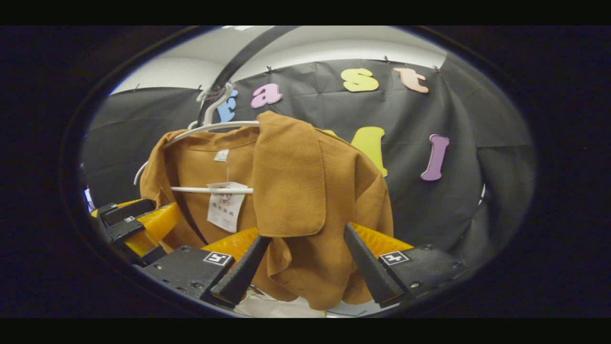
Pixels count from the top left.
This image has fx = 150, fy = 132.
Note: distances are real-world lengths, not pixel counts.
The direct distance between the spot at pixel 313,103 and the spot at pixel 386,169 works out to 51.4 centimeters.
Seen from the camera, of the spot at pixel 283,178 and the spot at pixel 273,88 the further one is the spot at pixel 273,88.
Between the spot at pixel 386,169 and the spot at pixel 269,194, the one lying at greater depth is the spot at pixel 386,169.
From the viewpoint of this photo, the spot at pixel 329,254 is 13.7 centimeters away.
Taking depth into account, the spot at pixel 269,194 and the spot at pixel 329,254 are 9.6 centimeters apart.
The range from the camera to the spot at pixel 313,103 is 62.4 centimeters.
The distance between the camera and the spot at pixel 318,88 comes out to 58.8 centimeters.
